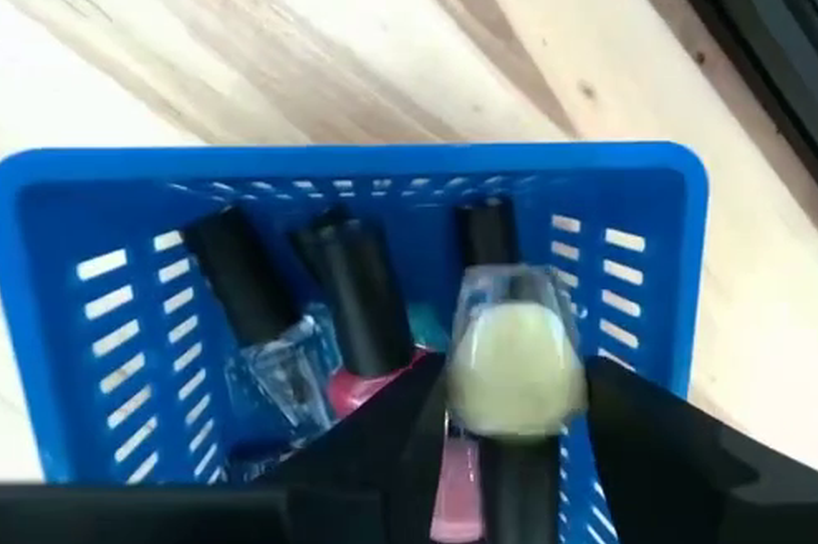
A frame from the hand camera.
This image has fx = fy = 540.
offset from gripper axis to the pale bottle at column 514, row 364 = Left by 0.1 inches / up by 0.4 inches.
sideways and up-down end effector shift to the blue bin at column 35, row 318 = Left by 3.0 inches / up by 0.9 inches.
the blue bin at column 35, row 318 distance to camera = 3.1 inches.
